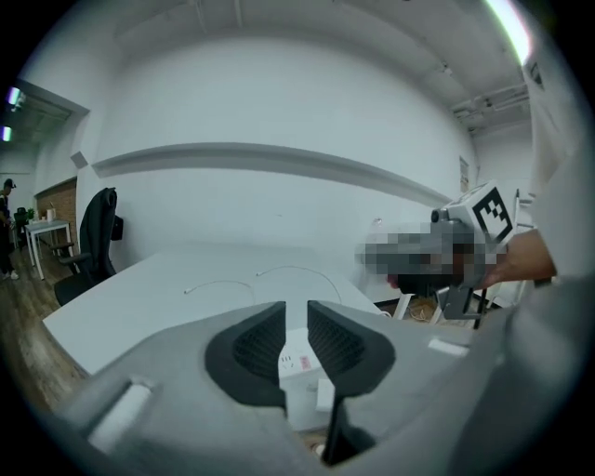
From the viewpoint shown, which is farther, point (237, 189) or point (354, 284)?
point (354, 284)

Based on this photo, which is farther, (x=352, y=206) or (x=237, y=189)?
(x=352, y=206)

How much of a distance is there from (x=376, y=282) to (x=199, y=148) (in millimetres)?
2063

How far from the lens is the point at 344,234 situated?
120.3cm

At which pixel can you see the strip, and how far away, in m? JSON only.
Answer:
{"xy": [298, 362], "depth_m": 0.198}

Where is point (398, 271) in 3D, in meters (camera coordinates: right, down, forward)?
(0.118, 0.041, 0.140)

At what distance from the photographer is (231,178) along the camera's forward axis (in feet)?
3.284

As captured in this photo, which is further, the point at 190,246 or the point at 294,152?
the point at 294,152

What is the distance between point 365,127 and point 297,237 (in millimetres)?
1090

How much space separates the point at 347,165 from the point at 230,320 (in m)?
1.268

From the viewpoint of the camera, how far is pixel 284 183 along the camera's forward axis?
106.5cm

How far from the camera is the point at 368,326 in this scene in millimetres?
61

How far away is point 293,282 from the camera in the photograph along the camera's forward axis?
55.7 centimetres

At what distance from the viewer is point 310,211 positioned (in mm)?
1130

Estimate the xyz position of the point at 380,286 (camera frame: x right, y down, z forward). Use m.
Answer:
(0.928, 0.569, 1.368)

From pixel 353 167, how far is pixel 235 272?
46.30 inches

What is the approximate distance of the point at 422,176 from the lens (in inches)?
41.89

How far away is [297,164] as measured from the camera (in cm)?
104.8
